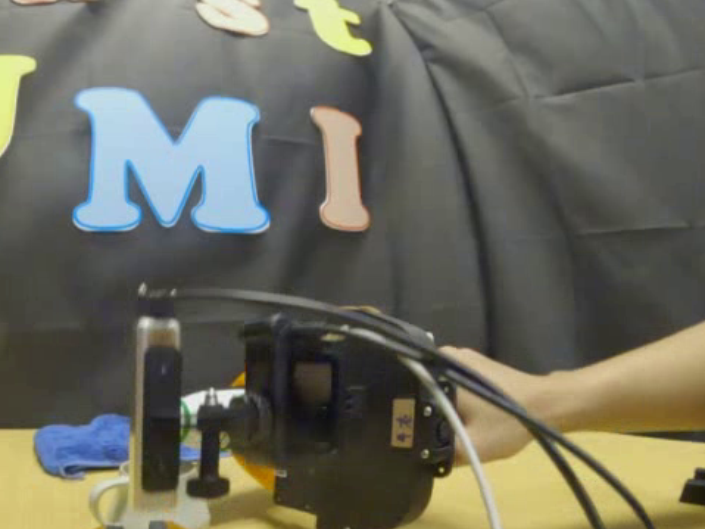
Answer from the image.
Need depth of pixel (504, 354) from the camera. (in inches) Answer in JSON. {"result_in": 39.9}
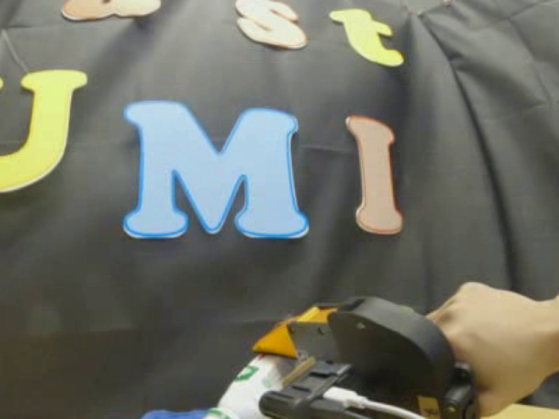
Need depth of pixel (169, 221) from the camera. (in inches) Answer in JSON. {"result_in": 31.6}
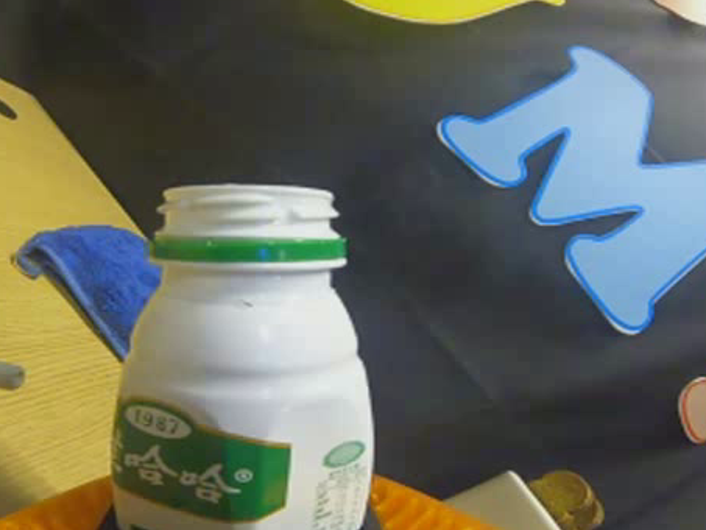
Need depth of pixel (349, 39) from the camera. (in inches) Answer in JSON. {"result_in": 20.5}
